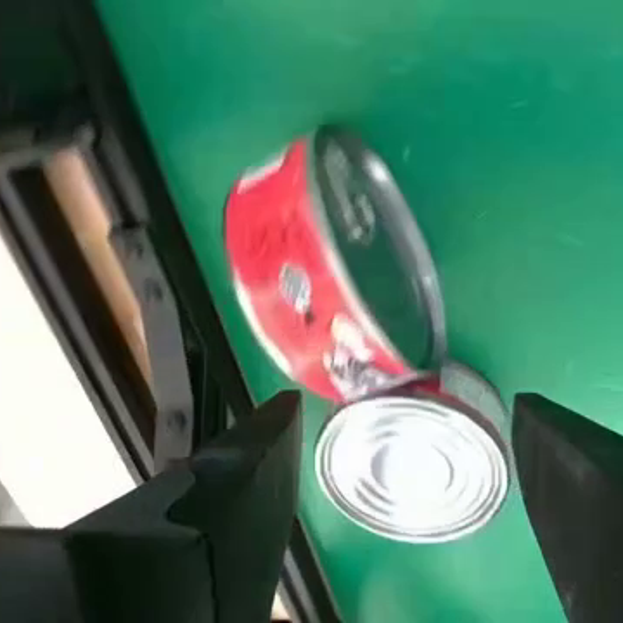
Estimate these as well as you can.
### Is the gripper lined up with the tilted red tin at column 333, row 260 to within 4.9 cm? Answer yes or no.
Yes

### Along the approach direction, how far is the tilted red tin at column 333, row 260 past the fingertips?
About 48 mm.

